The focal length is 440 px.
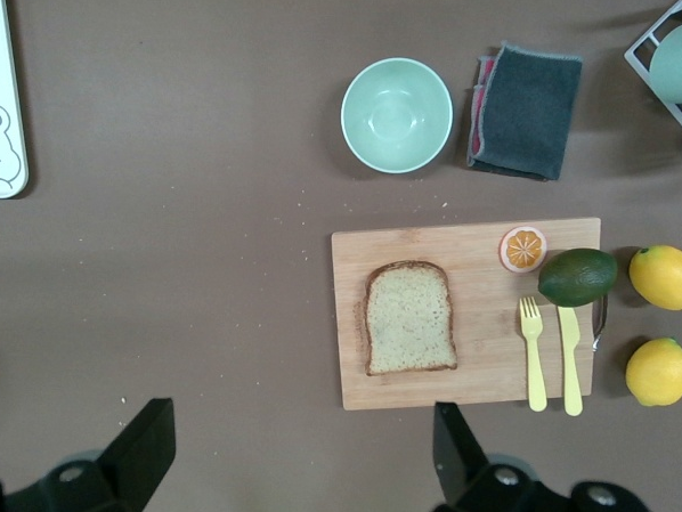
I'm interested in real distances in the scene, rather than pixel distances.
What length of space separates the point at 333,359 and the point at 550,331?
280mm

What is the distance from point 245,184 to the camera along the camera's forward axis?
54.0cm

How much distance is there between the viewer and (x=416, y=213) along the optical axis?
0.55 m

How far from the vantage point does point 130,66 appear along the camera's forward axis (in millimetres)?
512

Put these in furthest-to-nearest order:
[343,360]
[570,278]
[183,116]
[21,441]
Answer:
[21,441]
[343,360]
[183,116]
[570,278]

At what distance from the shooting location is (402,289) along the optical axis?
55.1 centimetres

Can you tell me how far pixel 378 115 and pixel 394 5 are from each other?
0.13 m

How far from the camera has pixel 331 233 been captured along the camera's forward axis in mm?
552

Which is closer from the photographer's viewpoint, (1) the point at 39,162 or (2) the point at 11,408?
(1) the point at 39,162

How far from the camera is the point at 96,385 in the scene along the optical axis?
1.954ft

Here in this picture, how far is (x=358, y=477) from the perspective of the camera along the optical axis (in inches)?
24.51

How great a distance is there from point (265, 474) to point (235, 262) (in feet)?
1.01

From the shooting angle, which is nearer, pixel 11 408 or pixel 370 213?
pixel 370 213

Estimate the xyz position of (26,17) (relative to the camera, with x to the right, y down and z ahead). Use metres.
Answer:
(-0.365, -0.277, 0.502)

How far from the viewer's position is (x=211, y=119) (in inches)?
20.62

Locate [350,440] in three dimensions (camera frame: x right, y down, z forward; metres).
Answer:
(0.013, 0.255, 0.611)

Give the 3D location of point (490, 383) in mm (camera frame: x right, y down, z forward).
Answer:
(196, 167, 577)

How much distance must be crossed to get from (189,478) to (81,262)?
33.6 centimetres

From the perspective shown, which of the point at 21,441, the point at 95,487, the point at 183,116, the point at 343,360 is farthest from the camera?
the point at 21,441

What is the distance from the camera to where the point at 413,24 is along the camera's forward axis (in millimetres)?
502

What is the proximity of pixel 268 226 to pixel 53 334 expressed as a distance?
0.33 metres

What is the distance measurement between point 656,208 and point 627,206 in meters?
0.04

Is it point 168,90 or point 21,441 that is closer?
point 168,90
